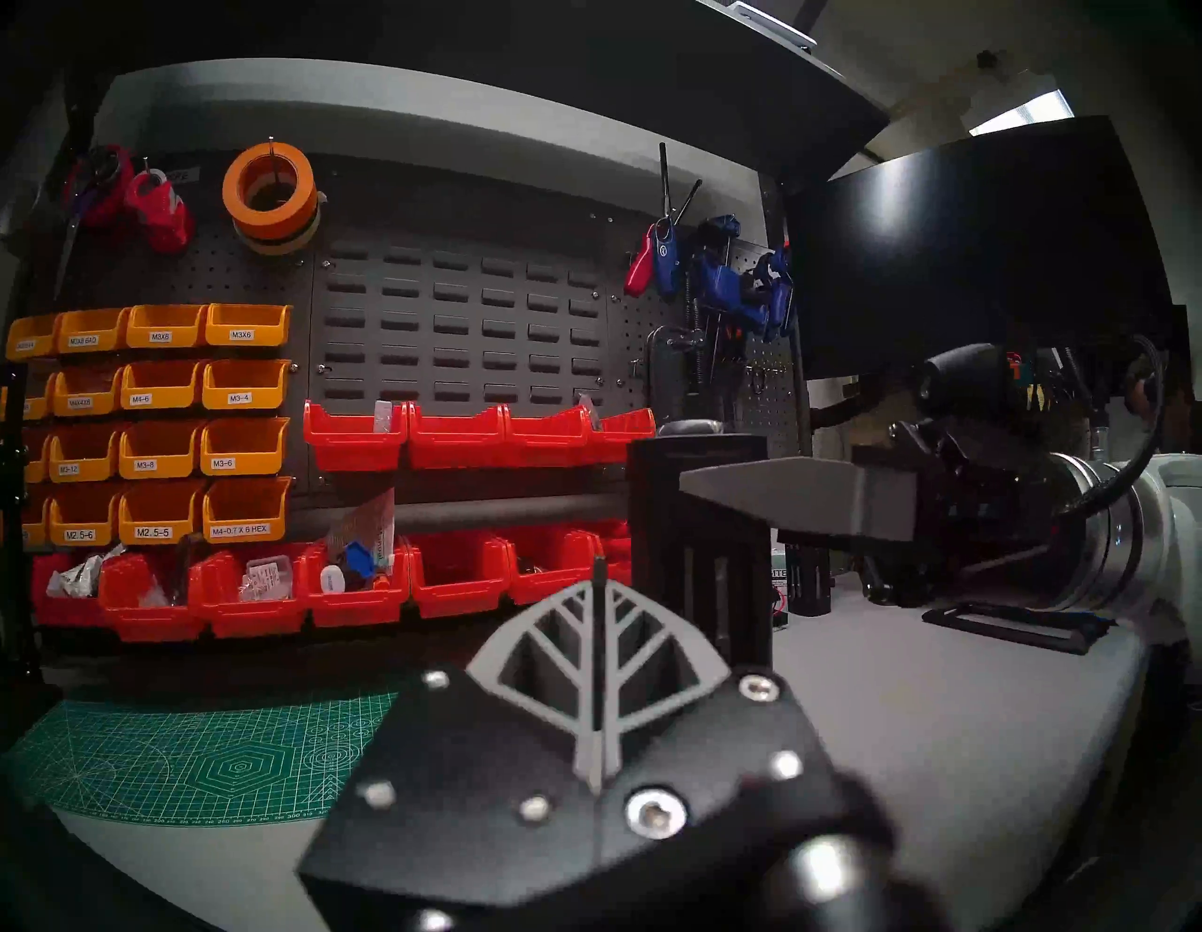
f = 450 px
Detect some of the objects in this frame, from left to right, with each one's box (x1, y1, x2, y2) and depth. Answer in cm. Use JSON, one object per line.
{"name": "black pegboard", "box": [27, 152, 795, 507], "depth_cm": 66.4}
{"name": "red plastic bin", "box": [190, 543, 308, 638], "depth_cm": 39.4}
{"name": "orange tape roll", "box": [223, 142, 324, 255], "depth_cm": 46.6}
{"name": "red plastic bin", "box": [297, 542, 411, 628], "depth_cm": 43.9}
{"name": "red plastic bin", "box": [303, 400, 410, 472], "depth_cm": 45.0}
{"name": "red plastic bin", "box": [407, 403, 510, 468], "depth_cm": 51.4}
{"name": "red plastic bin", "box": [408, 531, 516, 618], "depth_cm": 61.0}
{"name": "red plastic bin", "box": [497, 525, 602, 605], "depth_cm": 63.0}
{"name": "red plastic bin", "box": [508, 405, 592, 467], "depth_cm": 55.9}
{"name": "red plastic bin", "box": [580, 520, 632, 586], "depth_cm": 62.8}
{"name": "red plastic bin", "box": [587, 408, 656, 464], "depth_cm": 59.3}
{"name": "blue clamp", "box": [754, 248, 794, 342], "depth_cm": 87.3}

